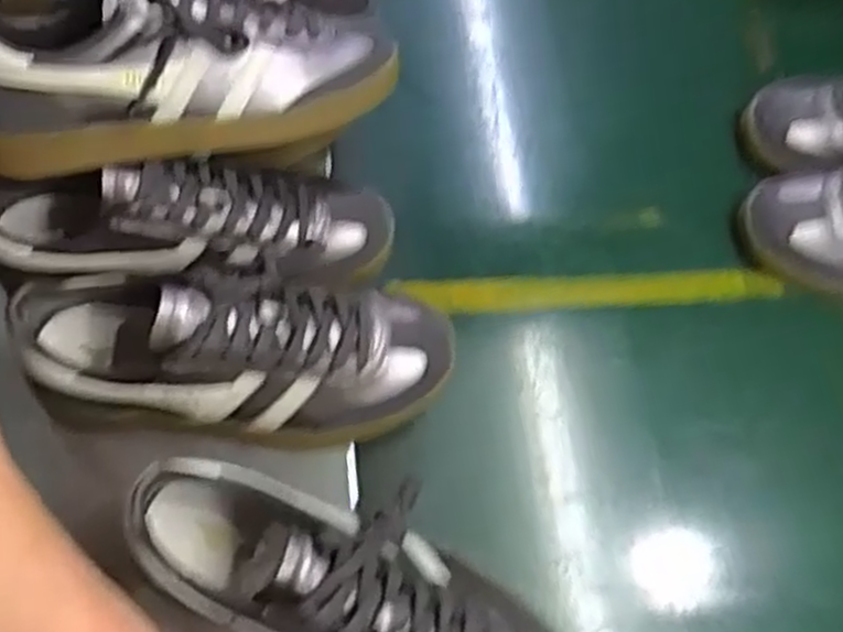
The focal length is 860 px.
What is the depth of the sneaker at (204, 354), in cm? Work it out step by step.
Edges: (8, 327), (454, 362)
Physical span across the line of sight ≈ 27.3 cm
Span in pixels = √((454 - 8)² + (362 - 327)²) = 447 px
Depth = focal length × physical span / span in pixels = 860 × 27.3 / 447 = 52.5 cm
